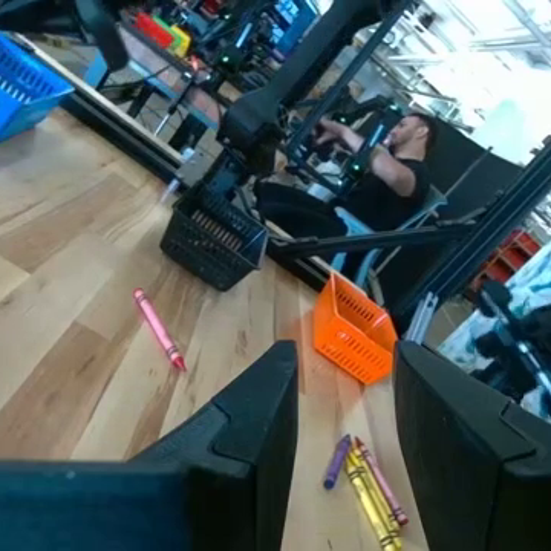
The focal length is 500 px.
> Compared with the yellow crayon seen at (352, 472), is the red crayon seen at (141, 299) further right or left in the photo?
Left.
> In which horizontal direction in the image must the black basket seen at (230, 253) be moved to line up with the gripper?
Right.
> The black basket seen at (230, 253) stays where it is. Does the yellow crayon seen at (352, 472) need to move up or down in the image to get there?
Up.
